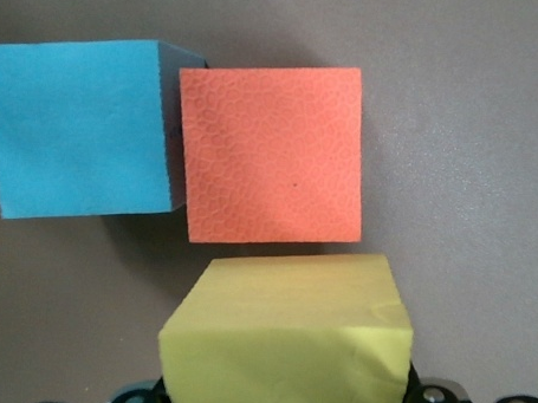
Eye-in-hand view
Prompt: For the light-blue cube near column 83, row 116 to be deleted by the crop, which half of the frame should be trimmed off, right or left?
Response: left

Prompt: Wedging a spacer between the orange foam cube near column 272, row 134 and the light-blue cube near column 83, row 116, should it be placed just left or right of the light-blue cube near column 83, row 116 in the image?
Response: right

